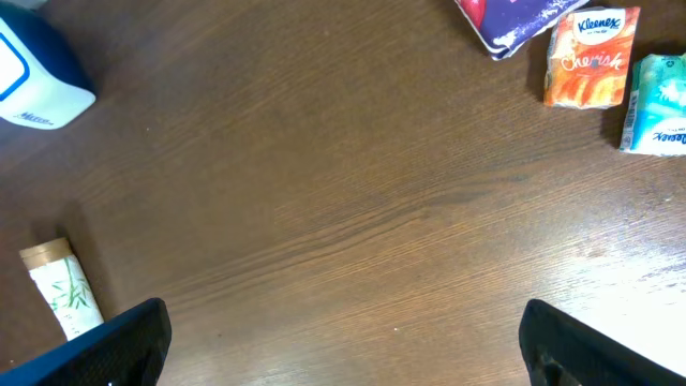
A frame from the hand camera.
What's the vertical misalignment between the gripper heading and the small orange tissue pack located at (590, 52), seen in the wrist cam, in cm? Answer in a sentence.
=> The up/down move of the end effector in its own frame that lines it up with the small orange tissue pack located at (590, 52) is 5.9 cm up.
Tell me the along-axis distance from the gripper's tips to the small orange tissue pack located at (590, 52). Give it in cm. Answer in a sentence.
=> Along the tool axis, the small orange tissue pack located at (590, 52) sits beyond the tool tip by 22.9 cm.
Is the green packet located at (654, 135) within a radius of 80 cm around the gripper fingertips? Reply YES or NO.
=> YES.
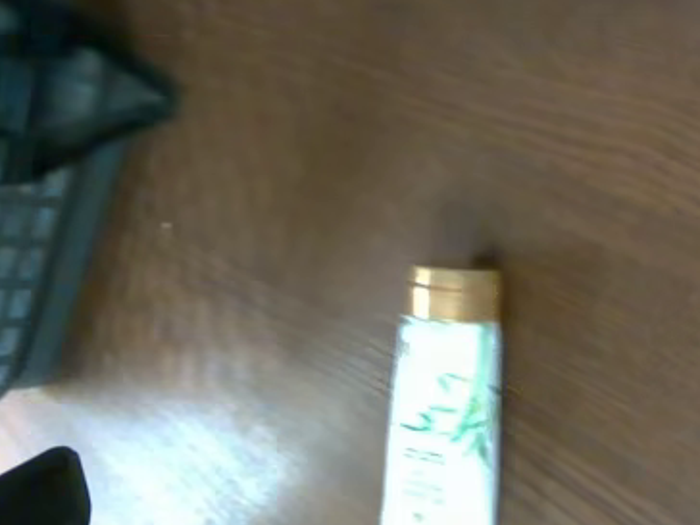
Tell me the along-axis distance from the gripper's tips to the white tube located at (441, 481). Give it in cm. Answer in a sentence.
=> Along the tool axis, the white tube located at (441, 481) sits beyond the tool tip by 15.4 cm.
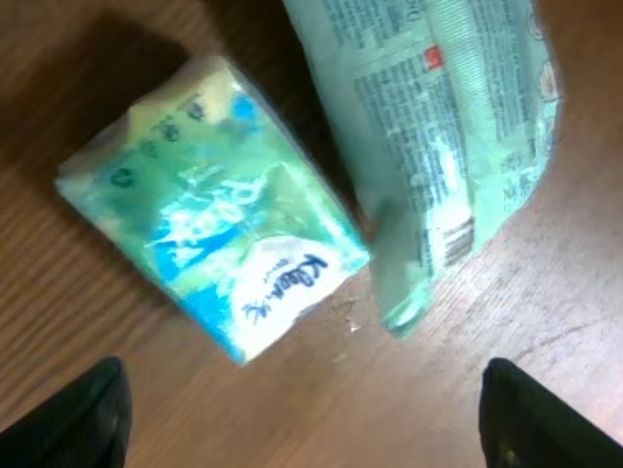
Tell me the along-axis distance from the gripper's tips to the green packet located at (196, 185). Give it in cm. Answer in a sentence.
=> Along the tool axis, the green packet located at (196, 185) sits beyond the tool tip by 4.3 cm.
